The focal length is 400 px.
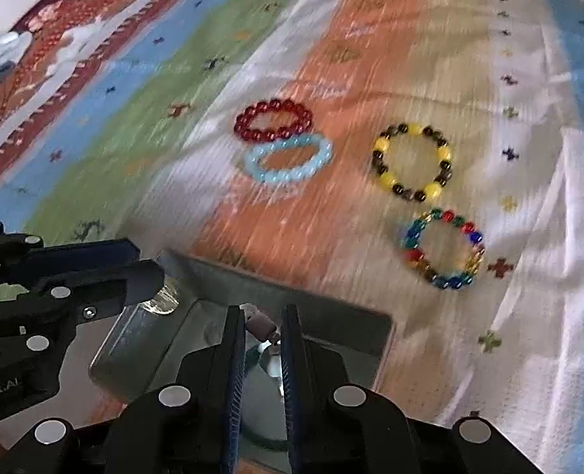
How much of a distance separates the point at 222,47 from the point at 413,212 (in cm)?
33.0

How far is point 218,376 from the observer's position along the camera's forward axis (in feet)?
0.281

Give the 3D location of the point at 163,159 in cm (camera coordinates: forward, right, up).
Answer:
(36.5, -12.2, 7.4)

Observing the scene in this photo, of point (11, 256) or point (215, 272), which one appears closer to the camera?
point (11, 256)

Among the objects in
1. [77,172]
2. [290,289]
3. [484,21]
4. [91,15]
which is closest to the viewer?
[290,289]

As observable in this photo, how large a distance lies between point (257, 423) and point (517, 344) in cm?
17.3

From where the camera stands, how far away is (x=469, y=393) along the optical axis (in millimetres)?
216

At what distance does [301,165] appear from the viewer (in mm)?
343

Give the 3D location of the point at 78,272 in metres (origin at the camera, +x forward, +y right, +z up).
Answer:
(0.131, -0.077, -0.014)

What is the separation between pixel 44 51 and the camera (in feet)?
1.903

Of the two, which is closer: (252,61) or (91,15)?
(252,61)

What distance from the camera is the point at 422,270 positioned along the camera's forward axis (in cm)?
27.5

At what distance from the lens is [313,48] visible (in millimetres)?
441

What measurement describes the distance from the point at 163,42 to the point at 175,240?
1.136 feet

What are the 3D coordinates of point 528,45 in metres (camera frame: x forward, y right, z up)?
(0.400, 0.302, 0.236)

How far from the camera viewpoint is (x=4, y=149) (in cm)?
42.9

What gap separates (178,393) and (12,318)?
0.213ft

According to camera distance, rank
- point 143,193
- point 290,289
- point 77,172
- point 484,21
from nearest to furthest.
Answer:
point 290,289
point 143,193
point 77,172
point 484,21

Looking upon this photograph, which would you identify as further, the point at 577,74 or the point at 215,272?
the point at 577,74

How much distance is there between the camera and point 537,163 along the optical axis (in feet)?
1.000

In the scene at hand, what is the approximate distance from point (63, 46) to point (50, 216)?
431mm

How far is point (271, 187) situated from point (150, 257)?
0.115 meters

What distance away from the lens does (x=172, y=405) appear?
0.073m
